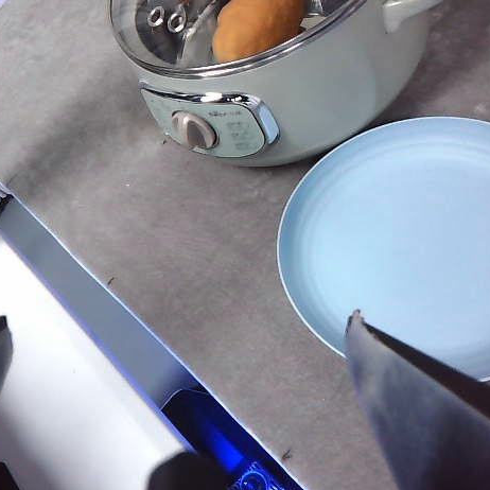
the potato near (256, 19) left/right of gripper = right
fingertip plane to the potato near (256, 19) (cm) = 30
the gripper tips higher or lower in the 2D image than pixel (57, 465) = higher
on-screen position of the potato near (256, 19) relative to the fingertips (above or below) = above
